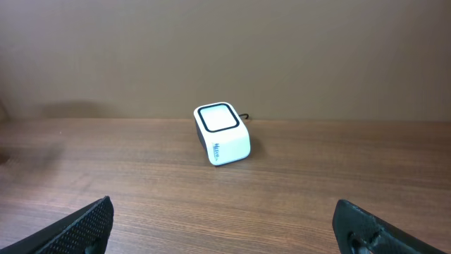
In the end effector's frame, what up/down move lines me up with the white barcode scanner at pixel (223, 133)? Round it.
Down: 5 inches.
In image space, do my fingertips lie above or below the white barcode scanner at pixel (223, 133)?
Below.
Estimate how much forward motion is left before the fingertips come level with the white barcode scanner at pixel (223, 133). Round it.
13 inches.
